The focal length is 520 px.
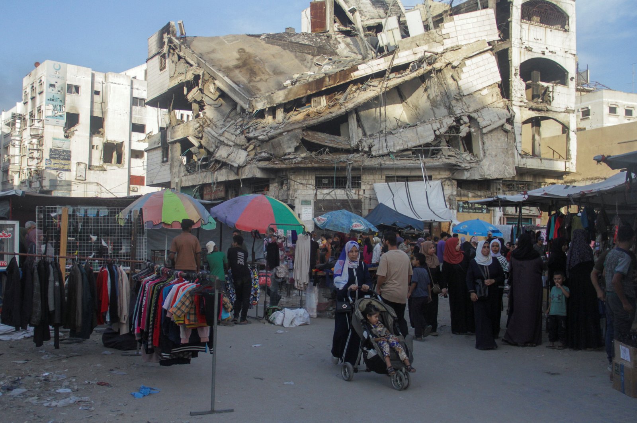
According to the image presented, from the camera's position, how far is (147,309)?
5.95 m

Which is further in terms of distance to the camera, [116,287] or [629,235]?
[116,287]

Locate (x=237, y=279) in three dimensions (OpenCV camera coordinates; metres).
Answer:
(-1.61, 1.35, 10.38)

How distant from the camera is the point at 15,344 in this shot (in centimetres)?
785

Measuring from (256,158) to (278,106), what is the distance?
2991mm

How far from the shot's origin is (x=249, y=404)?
17.4ft

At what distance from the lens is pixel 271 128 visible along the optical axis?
25000 mm

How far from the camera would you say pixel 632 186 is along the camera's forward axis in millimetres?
6875

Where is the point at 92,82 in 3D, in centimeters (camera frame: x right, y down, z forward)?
(-2219, -1271, 5109)

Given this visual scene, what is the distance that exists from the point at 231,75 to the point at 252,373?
24878 mm

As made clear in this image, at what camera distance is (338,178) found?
25719 mm

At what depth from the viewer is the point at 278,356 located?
752 cm

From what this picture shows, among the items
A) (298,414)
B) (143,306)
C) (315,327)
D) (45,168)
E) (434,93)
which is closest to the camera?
(298,414)

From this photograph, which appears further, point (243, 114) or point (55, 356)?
point (243, 114)

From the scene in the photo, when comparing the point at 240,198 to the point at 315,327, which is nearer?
the point at 315,327

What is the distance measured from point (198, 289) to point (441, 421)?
106 inches

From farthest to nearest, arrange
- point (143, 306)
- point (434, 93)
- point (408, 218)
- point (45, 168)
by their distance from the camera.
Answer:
point (45, 168), point (434, 93), point (408, 218), point (143, 306)

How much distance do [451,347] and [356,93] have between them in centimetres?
1886

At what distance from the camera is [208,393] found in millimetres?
5633

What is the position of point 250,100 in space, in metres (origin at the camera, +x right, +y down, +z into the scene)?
(-3.46, -5.65, 26.34)

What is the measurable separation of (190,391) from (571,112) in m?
29.4

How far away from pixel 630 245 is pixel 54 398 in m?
6.49

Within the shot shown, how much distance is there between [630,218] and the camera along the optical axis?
28.1ft
